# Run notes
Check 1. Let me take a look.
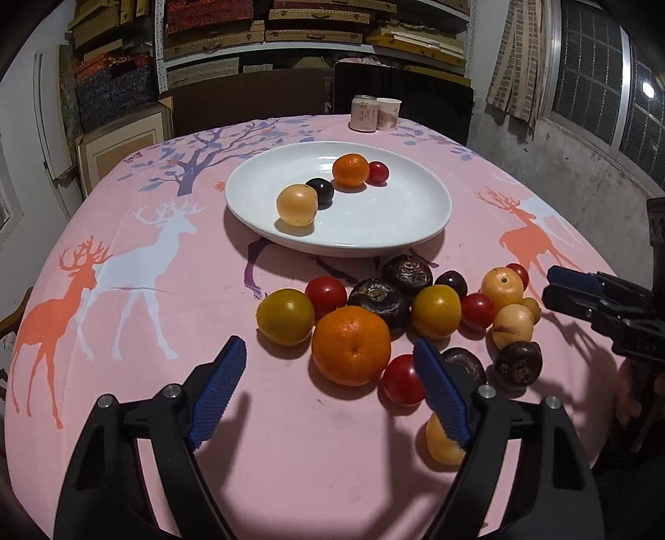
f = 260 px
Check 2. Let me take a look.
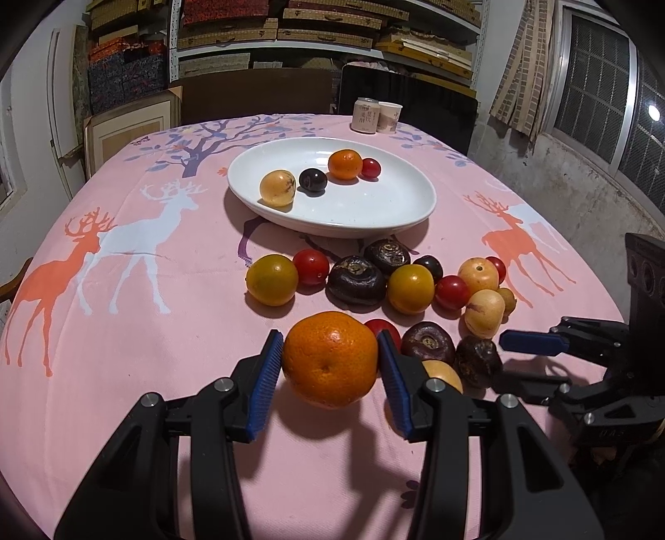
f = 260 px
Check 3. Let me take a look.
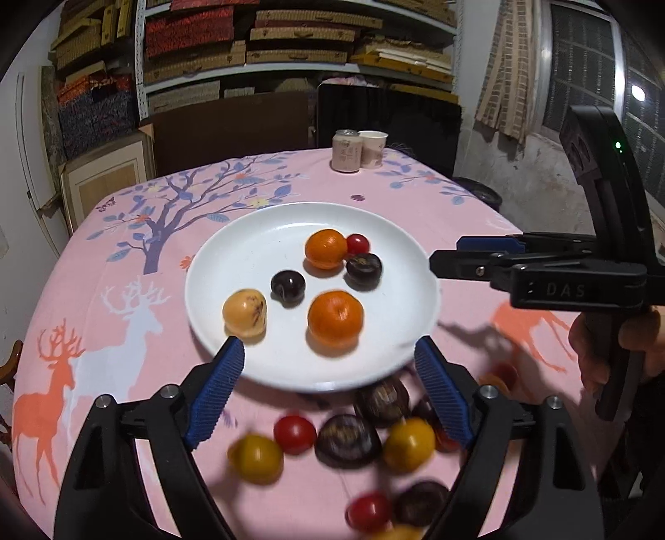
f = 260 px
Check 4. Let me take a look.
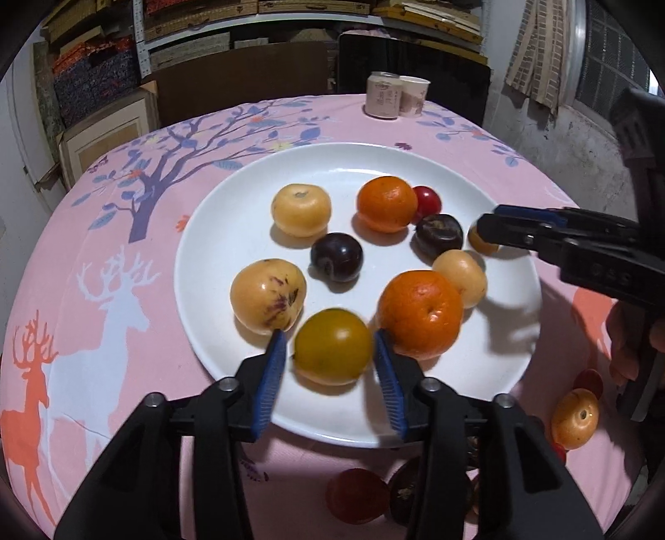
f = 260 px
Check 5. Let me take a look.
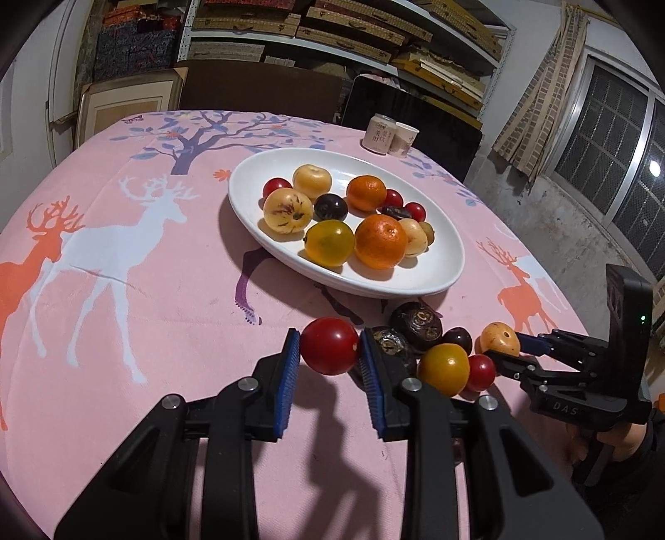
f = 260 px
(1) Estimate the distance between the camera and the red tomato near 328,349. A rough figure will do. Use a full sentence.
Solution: The depth of the red tomato near 328,349 is 11 cm.
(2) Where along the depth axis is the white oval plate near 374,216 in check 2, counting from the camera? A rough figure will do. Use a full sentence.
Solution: Relative to the camera, the white oval plate near 374,216 in check 2 sits at a depth of 28 cm.
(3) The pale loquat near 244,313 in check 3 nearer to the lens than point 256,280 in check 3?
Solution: yep
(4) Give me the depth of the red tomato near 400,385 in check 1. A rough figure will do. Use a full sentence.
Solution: The distance between the camera and the red tomato near 400,385 in check 1 comes out to 13 cm.
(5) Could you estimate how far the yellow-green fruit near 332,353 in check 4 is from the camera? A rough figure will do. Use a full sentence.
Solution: From the lens, the yellow-green fruit near 332,353 in check 4 is about 11 cm away.
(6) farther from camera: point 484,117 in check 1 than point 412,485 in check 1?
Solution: yep
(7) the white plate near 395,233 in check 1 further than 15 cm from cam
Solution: yep
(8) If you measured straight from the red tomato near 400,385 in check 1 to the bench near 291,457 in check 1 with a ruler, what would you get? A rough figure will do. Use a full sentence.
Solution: A straight line from the red tomato near 400,385 in check 1 to the bench near 291,457 in check 1 would be 8 cm long.
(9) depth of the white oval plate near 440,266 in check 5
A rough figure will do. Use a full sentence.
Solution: The camera sees the white oval plate near 440,266 in check 5 at a depth of 25 cm.
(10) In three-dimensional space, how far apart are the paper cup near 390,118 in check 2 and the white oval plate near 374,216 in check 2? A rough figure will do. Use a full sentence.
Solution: The 3D distance between the paper cup near 390,118 in check 2 and the white oval plate near 374,216 in check 2 comes to 46 cm.
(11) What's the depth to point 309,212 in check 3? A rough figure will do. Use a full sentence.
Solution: Along the camera's viewing axis, point 309,212 in check 3 is 35 cm out.
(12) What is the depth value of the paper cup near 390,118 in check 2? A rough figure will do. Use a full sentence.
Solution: The camera is separated from the paper cup near 390,118 in check 2 by 57 cm.
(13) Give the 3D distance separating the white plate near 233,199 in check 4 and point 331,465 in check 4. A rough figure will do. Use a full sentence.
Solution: In the real scene, the white plate near 233,199 in check 4 and point 331,465 in check 4 are separated by 20 cm, point to point.
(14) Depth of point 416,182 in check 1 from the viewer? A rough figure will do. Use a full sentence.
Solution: In camera coordinates, point 416,182 in check 1 has a depth of 32 cm.
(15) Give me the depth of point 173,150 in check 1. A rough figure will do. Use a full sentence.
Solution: The picture puts point 173,150 in check 1 at a depth of 46 cm.
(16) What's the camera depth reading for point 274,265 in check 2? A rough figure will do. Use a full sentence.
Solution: The camera is separated from point 274,265 in check 2 by 17 cm.
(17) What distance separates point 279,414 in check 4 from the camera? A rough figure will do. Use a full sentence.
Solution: The distance from the camera to point 279,414 in check 4 is 9 cm.
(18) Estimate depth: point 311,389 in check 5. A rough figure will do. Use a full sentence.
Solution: The depth of point 311,389 in check 5 is 14 cm.
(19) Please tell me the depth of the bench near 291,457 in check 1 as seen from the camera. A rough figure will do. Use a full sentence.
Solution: The bench near 291,457 in check 1 lies at roughly 12 cm from the camera.
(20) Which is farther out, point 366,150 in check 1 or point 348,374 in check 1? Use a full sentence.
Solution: As for point 366,150 in check 1 and point 348,374 in check 1, the farther away is point 366,150 in check 1.
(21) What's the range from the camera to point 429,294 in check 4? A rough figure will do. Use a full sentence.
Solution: Seen from the camera, point 429,294 in check 4 lies at a depth of 11 cm.
